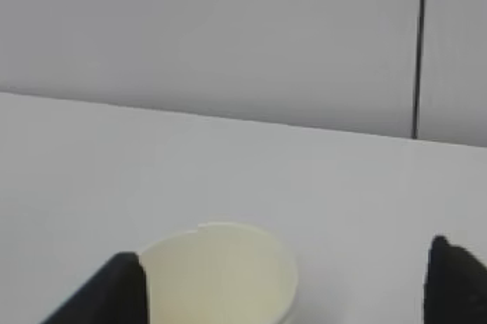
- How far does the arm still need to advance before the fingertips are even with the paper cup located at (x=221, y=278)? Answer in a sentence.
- The forward offset of the paper cup located at (x=221, y=278) from the gripper's fingertips along the gripper's pointing direction is 16.4 centimeters.
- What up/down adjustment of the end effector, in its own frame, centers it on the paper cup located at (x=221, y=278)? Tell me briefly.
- The gripper should go 11.2 centimeters down.
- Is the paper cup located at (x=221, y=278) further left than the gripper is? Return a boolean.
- true
